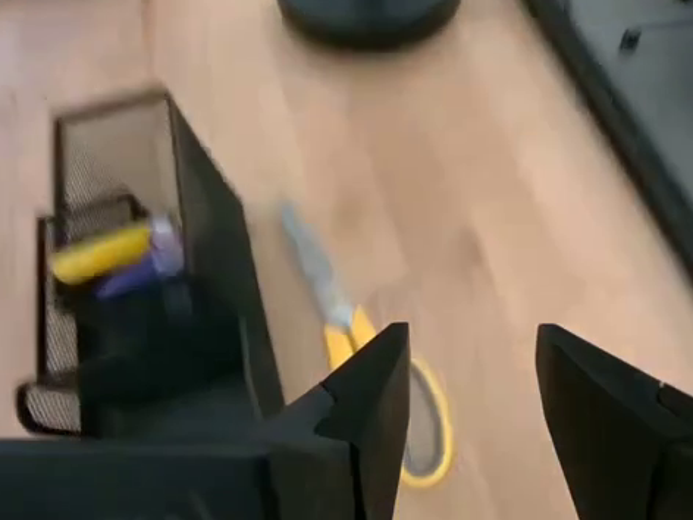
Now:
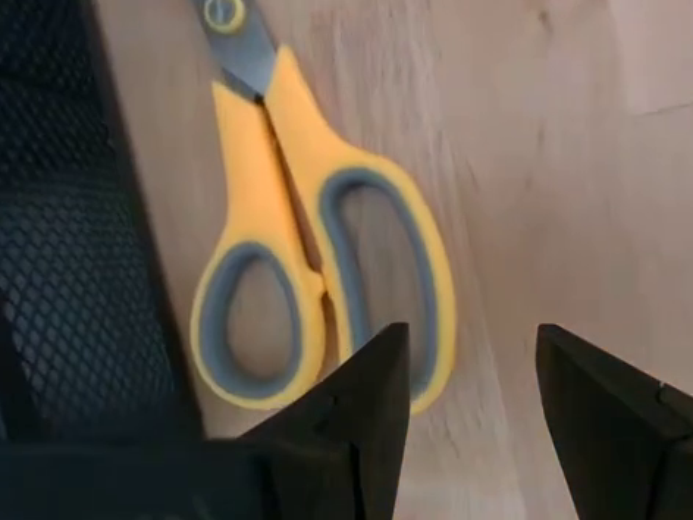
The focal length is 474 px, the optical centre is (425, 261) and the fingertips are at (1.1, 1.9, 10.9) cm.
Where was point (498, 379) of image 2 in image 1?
[482, 480]
